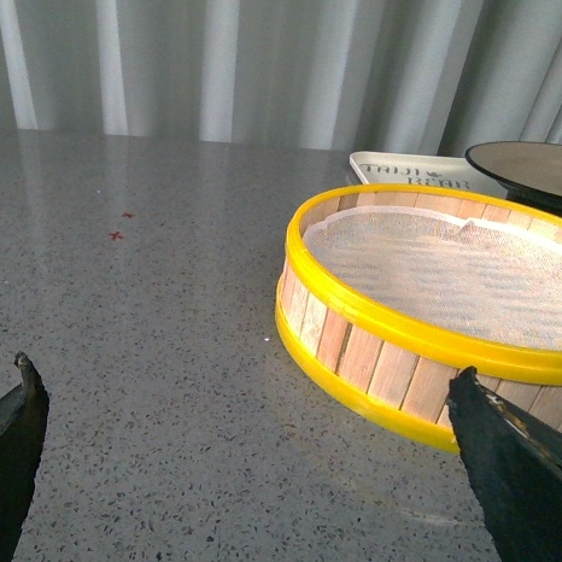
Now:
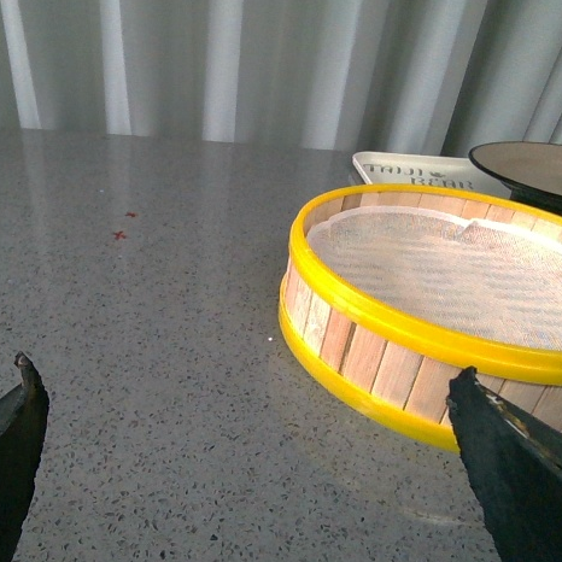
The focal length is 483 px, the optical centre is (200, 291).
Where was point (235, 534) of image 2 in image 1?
[232, 535]
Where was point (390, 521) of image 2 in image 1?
[386, 521]
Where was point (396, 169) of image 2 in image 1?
[392, 169]
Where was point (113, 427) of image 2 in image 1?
[110, 428]
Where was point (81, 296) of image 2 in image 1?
[77, 297]
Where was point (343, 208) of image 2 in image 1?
[339, 208]
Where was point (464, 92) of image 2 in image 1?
[461, 92]
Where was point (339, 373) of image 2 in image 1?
[335, 373]
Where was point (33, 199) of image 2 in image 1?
[29, 200]
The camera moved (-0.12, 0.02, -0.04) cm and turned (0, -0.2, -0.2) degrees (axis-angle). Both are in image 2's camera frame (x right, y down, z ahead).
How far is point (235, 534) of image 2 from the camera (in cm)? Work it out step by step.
In image 1: (232, 535)
Lens distortion: small
With the camera's turn undone = (232, 535) rotated by (0, 0.2, 0.2) degrees = (233, 535)
Shift in x = 233 - 235 = -2 px, too small to triangulate
Depth ~ 19.8 cm
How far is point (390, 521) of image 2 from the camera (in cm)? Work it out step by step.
In image 1: (386, 521)
Lens distortion: small
With the camera's turn undone = (386, 521) rotated by (0, 0.2, 0.2) degrees = (387, 522)
Shift in x = 387 - 390 = -3 px, too small to triangulate
Depth ~ 20.7 cm
